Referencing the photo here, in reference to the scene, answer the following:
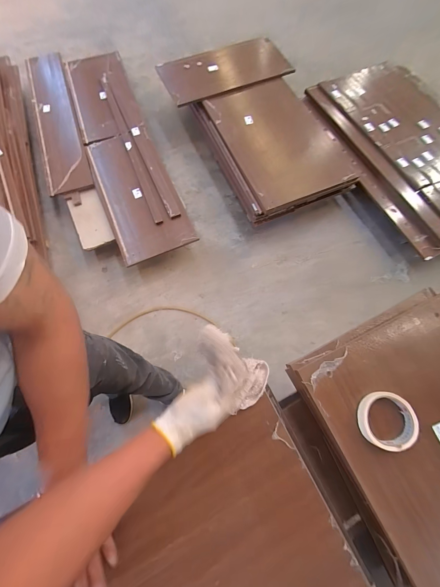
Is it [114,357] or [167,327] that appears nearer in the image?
[114,357]

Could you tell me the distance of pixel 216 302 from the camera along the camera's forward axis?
4.254 feet

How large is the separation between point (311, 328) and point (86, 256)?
1258 millimetres

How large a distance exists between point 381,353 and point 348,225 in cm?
118.7

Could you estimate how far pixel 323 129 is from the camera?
149.0 centimetres

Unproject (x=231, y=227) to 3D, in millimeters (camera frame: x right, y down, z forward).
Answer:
(67, -382, 1422)

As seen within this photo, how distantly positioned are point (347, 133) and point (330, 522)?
5.971 feet

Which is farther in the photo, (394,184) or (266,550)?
(394,184)

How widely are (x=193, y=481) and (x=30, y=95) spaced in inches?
83.00

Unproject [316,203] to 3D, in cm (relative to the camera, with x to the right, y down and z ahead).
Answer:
(57.9, -53.5, 145.6)

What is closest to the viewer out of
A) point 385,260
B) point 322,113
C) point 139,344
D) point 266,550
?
point 266,550

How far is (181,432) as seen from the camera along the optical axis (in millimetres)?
346

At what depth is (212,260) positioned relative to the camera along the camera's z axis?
1.376 m

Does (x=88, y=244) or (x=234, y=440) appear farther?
(x=88, y=244)

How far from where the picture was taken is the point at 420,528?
15.52 inches

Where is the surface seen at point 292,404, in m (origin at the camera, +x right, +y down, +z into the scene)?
(0.160, 0.245, 0.541)

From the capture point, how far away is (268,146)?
1393mm

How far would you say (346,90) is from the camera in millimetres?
1569

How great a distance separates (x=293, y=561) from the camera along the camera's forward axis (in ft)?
1.263

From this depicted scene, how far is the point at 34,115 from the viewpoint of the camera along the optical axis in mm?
1433

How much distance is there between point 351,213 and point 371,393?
1.318 metres

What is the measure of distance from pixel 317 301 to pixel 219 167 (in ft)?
3.246

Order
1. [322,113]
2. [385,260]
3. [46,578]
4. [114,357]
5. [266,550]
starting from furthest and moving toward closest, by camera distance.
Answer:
[322,113], [385,260], [114,357], [266,550], [46,578]
